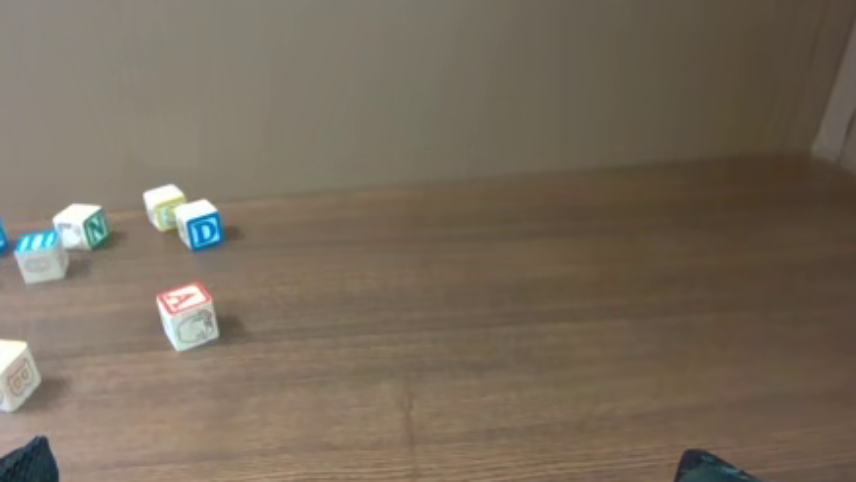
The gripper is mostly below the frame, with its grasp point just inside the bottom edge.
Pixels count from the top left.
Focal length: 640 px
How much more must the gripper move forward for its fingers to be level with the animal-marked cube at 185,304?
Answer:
Still 0.294 m.
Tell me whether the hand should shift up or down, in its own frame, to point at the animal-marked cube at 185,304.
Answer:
It's down in the gripper's frame.
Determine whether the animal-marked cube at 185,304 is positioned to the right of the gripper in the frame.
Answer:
no
